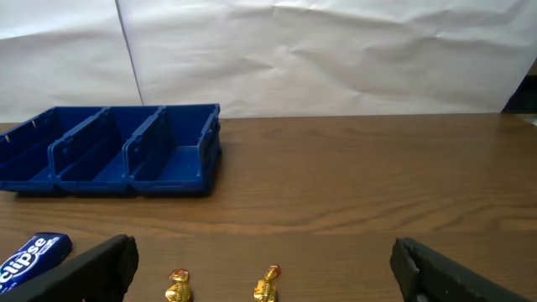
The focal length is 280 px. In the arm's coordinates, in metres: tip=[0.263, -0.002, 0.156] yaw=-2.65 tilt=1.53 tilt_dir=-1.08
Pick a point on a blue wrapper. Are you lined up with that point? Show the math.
Blue wrapper: at (44, 252)
Spot straight below the gripper: below the picture
Error right in the picture ≈ -0.233 m
Error up in the picture ≈ 0.112 m
Picture right, in the arm's axes = (cos(yaw), sin(yaw)) = (cos(-2.65), sin(-2.65)) = (-0.882, -0.472)
Picture up, in the arm's axes = (-sin(yaw), cos(yaw)) = (0.472, -0.882)
Move = error right × picture right + error up × picture up = -0.233 × (-0.882, -0.472) + 0.112 × (0.472, -0.882) = (0.258, 0.011) m
Target = tip + move = (0.263, -0.002) + (0.258, 0.011) = (0.521, 0.009) m
Distance to move = √(0.258² + 0.011²) = 0.258 m
Lined up (within 0.02 m)? 0.258 ≥ 0.02, so no
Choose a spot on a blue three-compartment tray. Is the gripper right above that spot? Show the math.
Blue three-compartment tray: at (144, 149)
Spot straight below the gripper: below the picture
Error right in the picture ≈ -0.181 m
Error up in the picture ≈ 0.263 m
Picture right, in the arm's axes = (cos(yaw), sin(yaw)) = (cos(-2.65), sin(-2.65)) = (-0.882, -0.472)
Picture up, in the arm's axes = (-sin(yaw), cos(yaw)) = (0.472, -0.882)
Move = error right × picture right + error up × picture up = -0.181 × (-0.882, -0.472) + 0.263 × (0.472, -0.882) = (0.284, -0.147) m
Target = tip + move = (0.263, -0.002) + (0.284, -0.147) = (0.547, -0.149) m
Distance to move = √(0.284² + (-0.147)²) = 0.320 m
Lined up (within 0.02 m)? 0.320 ≥ 0.02, so no
